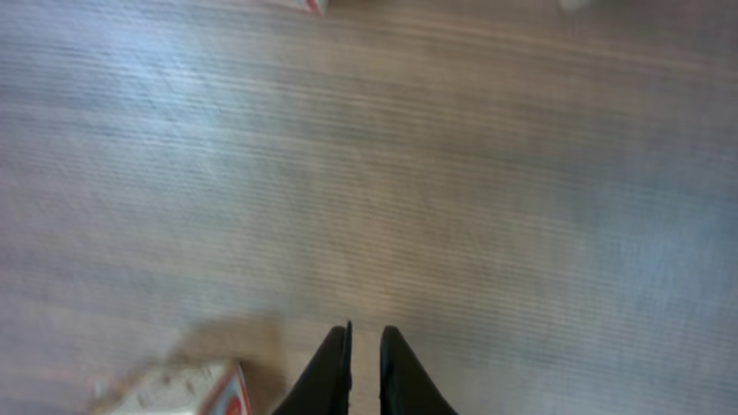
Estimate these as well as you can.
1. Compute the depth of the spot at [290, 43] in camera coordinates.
11 centimeters, roughly.
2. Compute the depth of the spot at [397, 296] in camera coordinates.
12 centimeters, roughly.
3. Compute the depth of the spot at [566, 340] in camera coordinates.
12 centimeters, roughly.
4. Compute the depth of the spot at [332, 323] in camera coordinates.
12 centimeters, roughly.
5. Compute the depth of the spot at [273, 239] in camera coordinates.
12 centimeters, roughly.
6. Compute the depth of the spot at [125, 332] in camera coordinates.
13 centimeters, roughly.
